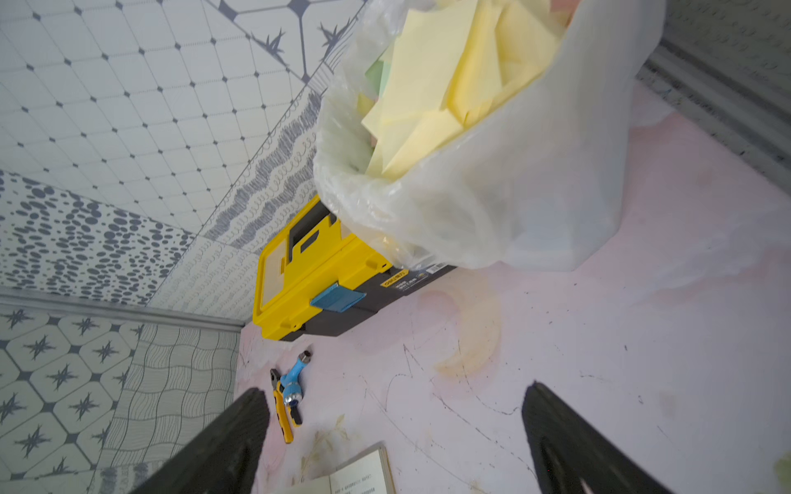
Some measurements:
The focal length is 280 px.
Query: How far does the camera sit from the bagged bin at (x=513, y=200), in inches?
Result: 6.7 in.
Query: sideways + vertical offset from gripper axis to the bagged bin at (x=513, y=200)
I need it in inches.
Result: 2.9 in right and 1.3 in up.
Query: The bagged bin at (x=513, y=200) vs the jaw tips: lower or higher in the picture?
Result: Higher.
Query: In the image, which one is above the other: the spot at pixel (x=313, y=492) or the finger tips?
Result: The finger tips.
